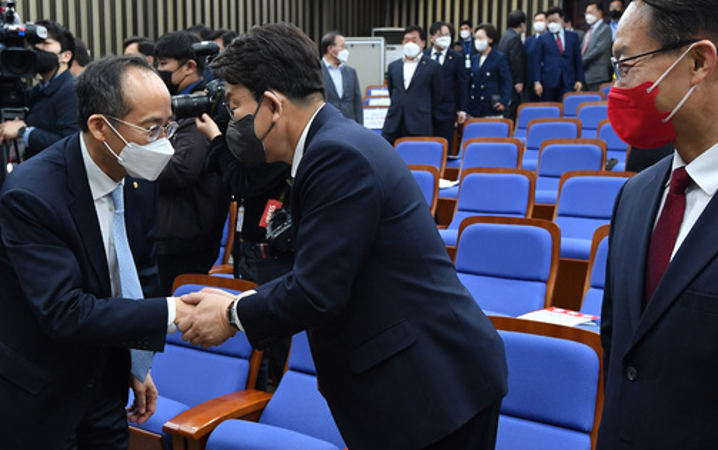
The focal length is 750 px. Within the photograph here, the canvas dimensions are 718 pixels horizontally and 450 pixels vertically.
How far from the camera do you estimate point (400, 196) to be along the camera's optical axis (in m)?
1.41

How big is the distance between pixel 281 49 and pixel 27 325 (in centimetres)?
79

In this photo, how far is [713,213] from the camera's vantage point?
39.8 inches

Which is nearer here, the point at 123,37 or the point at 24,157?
the point at 24,157

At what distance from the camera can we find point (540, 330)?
198 centimetres

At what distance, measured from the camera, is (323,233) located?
1.34 meters

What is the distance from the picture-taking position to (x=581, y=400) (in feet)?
6.11

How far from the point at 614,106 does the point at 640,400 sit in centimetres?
45

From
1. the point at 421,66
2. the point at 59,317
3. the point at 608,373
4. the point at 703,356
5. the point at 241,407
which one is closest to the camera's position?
the point at 703,356

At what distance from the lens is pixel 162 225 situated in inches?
122

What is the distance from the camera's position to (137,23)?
980 cm

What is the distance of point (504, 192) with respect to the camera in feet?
13.3

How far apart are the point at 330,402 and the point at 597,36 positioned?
805cm

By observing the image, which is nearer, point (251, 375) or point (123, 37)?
point (251, 375)

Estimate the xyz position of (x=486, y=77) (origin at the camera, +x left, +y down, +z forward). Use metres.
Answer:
(-1.44, -1.67, 8.44)

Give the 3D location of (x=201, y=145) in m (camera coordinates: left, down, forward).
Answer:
(0.63, -0.32, 3.03)

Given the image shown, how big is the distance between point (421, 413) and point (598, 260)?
1542mm

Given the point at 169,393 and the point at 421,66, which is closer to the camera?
the point at 169,393

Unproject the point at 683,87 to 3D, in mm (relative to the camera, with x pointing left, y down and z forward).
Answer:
(-465, -196, 1060)

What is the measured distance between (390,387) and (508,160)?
382 centimetres

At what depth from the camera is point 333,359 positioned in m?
1.41

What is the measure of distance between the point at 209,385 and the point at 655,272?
182 centimetres

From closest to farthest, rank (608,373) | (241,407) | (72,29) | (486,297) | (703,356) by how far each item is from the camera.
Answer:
(703,356) < (608,373) < (241,407) < (486,297) < (72,29)
